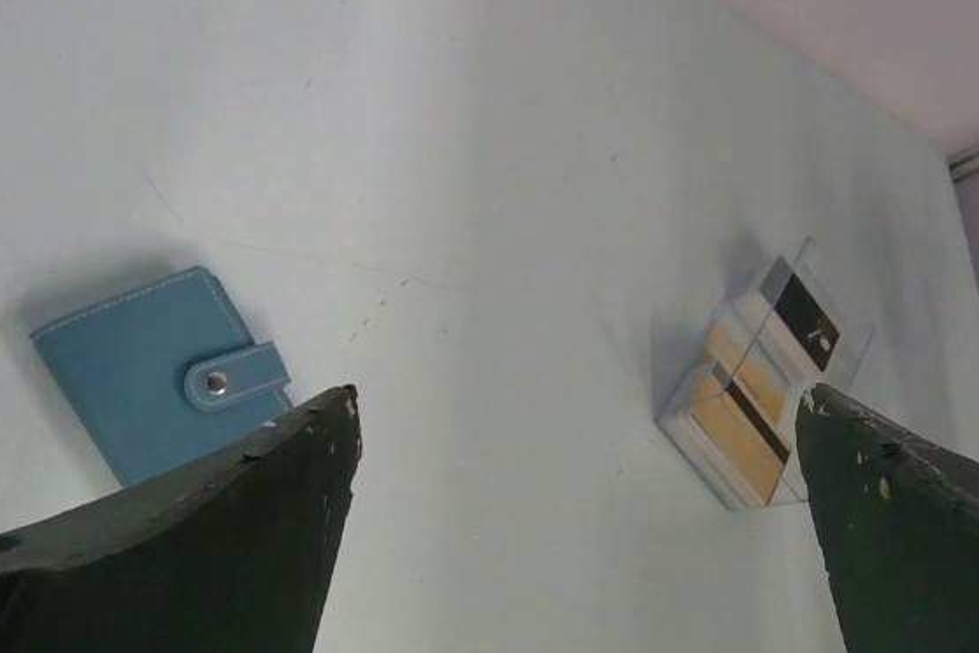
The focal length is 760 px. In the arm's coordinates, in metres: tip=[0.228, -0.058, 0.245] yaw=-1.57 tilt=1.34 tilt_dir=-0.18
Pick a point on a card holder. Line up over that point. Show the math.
Card holder: pixel (171, 381)
Spot straight below the gripper: (245, 527)
Error right in the picture: about -0.044 m
Error up in the picture: about 0.053 m
Picture right, in the arm's axes = (cos(yaw), sin(yaw)) = (cos(-1.57), sin(-1.57)) = (0.001, -1.000)
Picture up, in the arm's axes = (-sin(yaw), cos(yaw)) = (1.000, 0.001)
Move = error right * picture right + error up * picture up = -0.044 * (0.001, -1.000) + 0.053 * (1.000, 0.001) = (0.053, 0.044) m
New position = tip + move = (0.228, -0.058) + (0.053, 0.044) = (0.281, -0.014) m
Length of the move = sqrt(0.053^2 + 0.044^2) = 0.069 m
Lined up already (within 0.02 m)? 0.069 >= 0.02, so no
